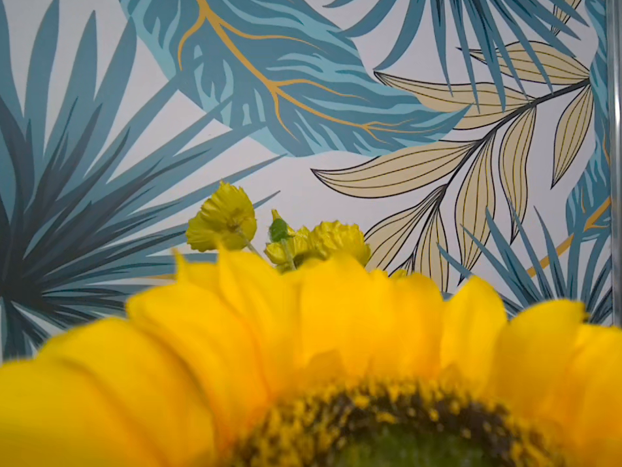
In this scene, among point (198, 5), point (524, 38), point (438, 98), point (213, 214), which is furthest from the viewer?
point (524, 38)

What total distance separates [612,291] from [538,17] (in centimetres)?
46.8

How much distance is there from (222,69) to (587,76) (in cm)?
61.8

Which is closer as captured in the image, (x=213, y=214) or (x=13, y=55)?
(x=213, y=214)

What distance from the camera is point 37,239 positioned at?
48.7 centimetres

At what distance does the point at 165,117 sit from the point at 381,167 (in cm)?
28.3

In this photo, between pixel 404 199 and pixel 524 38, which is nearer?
pixel 404 199

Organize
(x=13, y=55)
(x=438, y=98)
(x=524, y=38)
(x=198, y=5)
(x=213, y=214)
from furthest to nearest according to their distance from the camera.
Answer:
(x=524, y=38)
(x=438, y=98)
(x=198, y=5)
(x=13, y=55)
(x=213, y=214)

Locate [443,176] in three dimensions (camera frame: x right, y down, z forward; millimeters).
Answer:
(203, -79, 652)

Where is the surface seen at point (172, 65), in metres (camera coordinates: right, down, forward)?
(-0.155, -0.178, 0.536)

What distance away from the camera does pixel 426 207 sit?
642mm

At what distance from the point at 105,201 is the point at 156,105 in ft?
0.38

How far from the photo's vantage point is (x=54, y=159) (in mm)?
494

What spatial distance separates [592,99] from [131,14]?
72.4 centimetres

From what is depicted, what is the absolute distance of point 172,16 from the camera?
0.54 meters

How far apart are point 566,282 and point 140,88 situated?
27.69 inches

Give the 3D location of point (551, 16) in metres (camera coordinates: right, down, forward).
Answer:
(0.404, -0.338, 0.716)

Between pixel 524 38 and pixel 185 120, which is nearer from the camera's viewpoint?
pixel 185 120

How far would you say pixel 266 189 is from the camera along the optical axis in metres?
0.57

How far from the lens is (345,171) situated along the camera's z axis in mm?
603

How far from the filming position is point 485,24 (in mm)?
679

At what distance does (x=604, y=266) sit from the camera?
0.75 m

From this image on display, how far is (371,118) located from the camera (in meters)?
0.62
